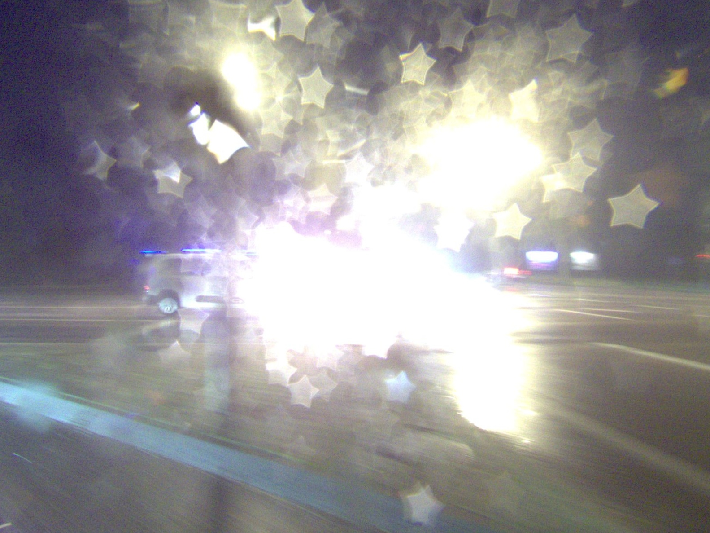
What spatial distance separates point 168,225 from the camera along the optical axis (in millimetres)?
41425

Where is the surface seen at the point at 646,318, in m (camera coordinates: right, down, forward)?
(7.52, 1.31, 12.26)

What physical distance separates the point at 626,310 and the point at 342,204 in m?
12.1

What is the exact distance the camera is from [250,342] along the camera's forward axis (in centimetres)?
1259

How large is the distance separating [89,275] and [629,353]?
40.8 m

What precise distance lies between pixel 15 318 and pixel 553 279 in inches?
1637

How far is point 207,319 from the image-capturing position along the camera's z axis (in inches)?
498

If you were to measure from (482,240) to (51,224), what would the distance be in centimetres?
4780

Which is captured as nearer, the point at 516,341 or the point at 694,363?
the point at 694,363

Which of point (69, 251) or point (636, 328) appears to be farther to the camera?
point (69, 251)

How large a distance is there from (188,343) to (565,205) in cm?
3611

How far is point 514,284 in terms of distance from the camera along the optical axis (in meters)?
32.7

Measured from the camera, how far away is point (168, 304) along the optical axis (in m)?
12.6

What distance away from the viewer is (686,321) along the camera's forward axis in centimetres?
1166

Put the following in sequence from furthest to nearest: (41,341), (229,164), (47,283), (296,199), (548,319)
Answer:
(47,283) > (548,319) > (41,341) > (296,199) > (229,164)

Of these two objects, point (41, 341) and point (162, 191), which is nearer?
point (41, 341)

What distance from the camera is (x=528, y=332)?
9.85 meters

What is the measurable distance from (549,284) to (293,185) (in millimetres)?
39362

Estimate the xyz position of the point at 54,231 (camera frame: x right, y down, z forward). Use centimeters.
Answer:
(-3272, -373, 4632)

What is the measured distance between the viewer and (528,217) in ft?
140

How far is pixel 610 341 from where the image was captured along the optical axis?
334 inches

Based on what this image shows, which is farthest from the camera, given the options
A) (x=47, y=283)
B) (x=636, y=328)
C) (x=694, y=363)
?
(x=47, y=283)

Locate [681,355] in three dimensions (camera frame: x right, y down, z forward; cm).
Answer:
(498, 133, 729)
